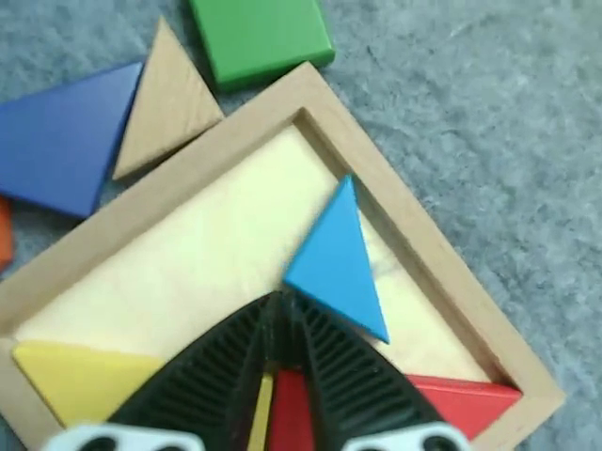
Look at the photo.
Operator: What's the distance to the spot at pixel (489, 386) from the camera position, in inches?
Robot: 4.7
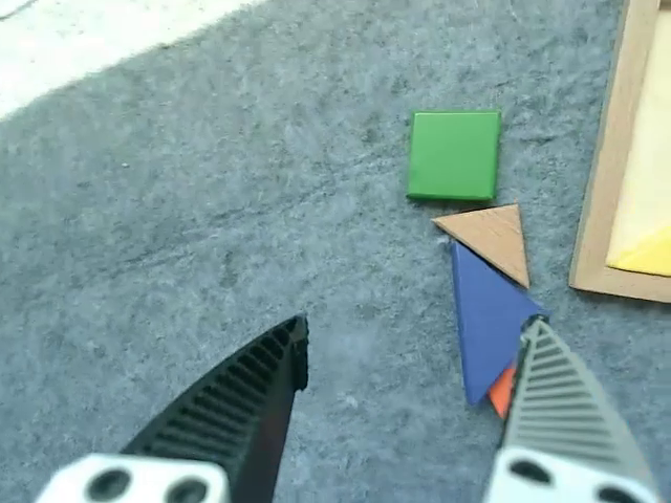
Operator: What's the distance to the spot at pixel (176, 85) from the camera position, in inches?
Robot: 8.8
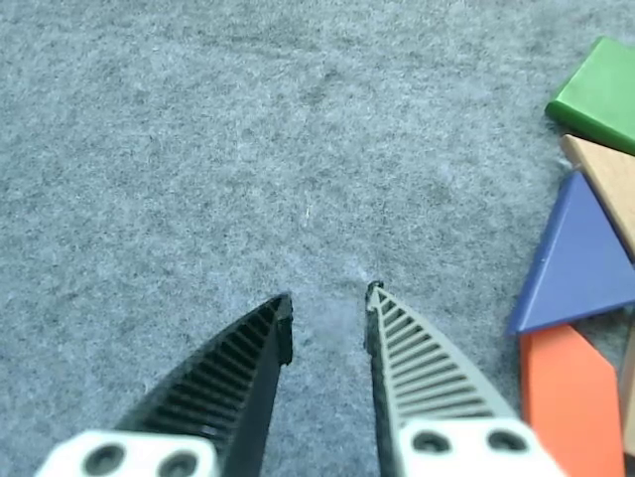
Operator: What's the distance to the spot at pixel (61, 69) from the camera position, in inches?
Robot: 8.7
